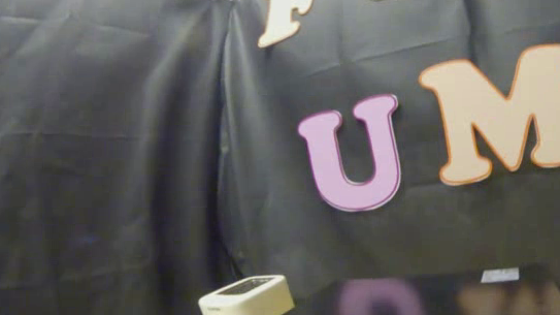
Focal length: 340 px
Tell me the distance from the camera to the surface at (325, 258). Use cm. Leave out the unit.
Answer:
87.6
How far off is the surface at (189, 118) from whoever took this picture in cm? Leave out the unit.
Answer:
109.8
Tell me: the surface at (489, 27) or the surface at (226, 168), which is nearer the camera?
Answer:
surface at (489, 27)
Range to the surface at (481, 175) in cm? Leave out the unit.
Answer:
59.5
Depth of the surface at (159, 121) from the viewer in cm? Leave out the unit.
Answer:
103.1
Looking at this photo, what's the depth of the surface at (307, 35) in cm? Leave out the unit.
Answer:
98.8
